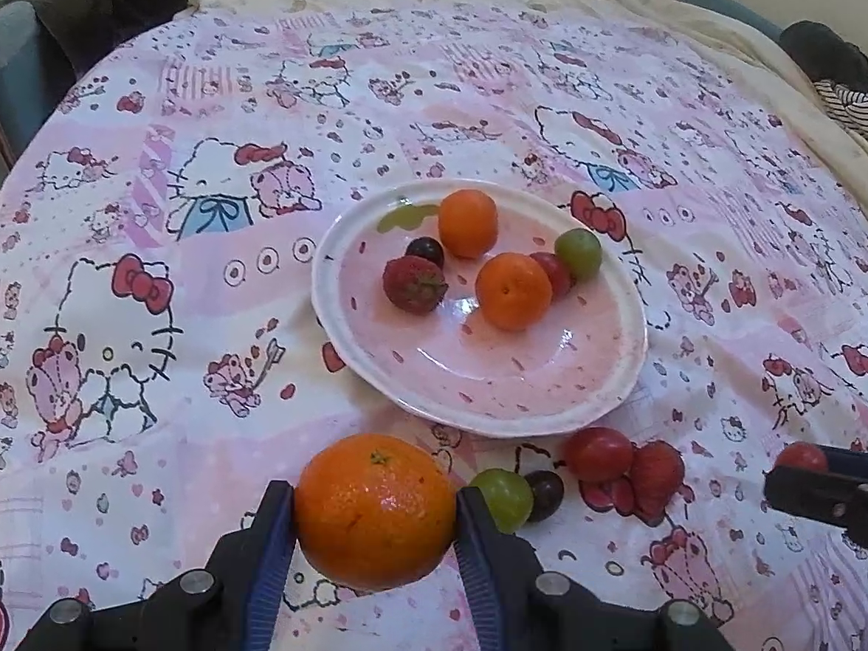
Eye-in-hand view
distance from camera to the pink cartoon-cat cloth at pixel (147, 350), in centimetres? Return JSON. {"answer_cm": 23.5}
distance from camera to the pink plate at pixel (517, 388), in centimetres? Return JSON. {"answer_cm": 23.6}
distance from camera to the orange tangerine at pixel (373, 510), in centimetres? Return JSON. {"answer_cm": 10.0}
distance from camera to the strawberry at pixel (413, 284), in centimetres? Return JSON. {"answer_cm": 24.8}
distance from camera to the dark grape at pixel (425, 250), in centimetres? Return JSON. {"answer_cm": 26.9}
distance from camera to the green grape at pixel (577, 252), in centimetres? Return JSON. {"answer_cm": 25.6}
